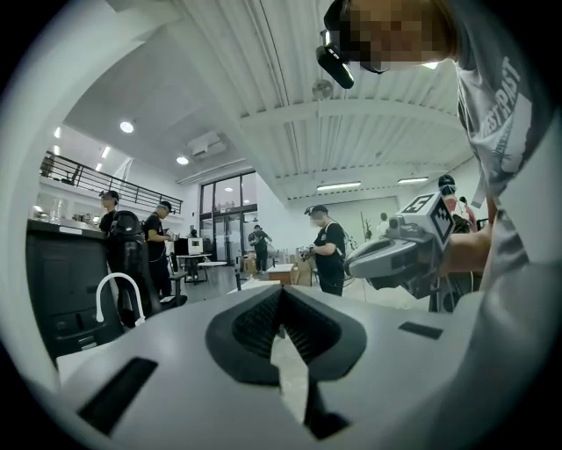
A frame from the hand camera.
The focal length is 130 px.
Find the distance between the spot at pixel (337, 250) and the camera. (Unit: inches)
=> Looks like 51.7 inches.
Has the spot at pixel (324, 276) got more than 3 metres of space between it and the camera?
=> No.
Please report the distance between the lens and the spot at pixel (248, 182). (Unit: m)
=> Its depth is about 5.757 metres.
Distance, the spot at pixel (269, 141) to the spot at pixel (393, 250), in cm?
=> The distance is about 236.3 centimetres.
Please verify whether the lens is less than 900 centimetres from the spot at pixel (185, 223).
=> Yes.
